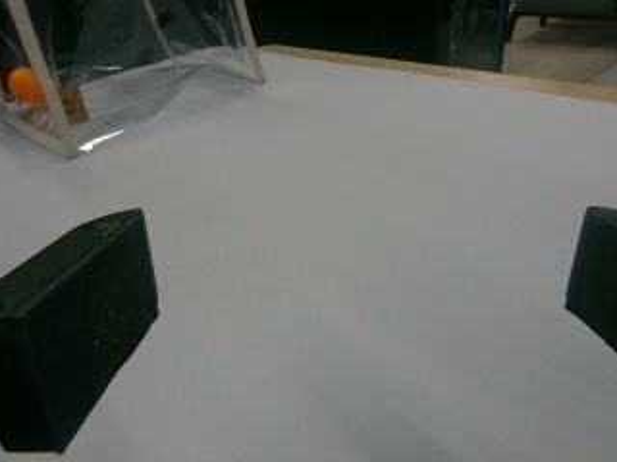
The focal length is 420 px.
[request] Of pixel (72, 35) and pixel (519, 382), which one is farther from the camera?
[reply] Pixel (72, 35)
[request] depth of pixel (444, 359)
[reply] 16.3 cm
[request] How much is the distance from pixel (602, 193) to pixel (72, 35)?
[reply] 42.4 cm
